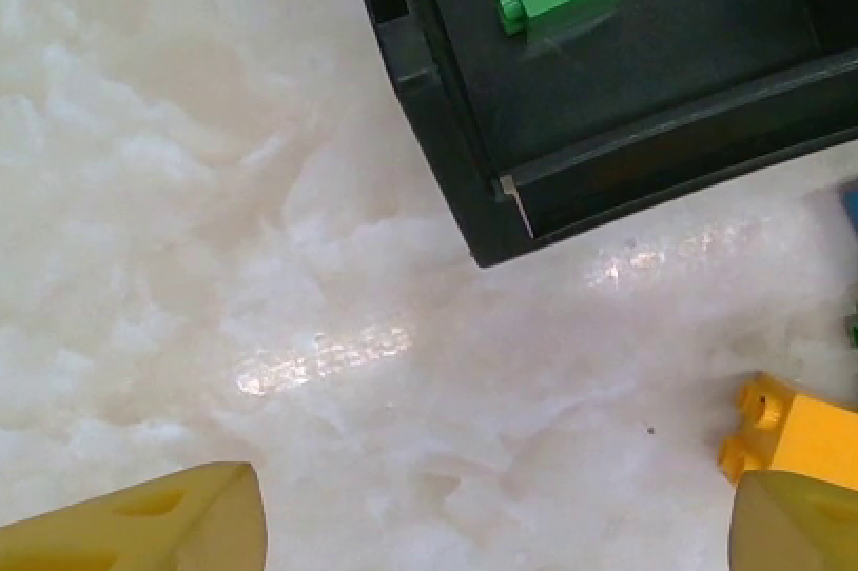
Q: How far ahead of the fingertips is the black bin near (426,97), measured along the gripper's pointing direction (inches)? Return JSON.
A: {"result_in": 3.4}
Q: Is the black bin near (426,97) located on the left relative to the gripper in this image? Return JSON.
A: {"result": true}
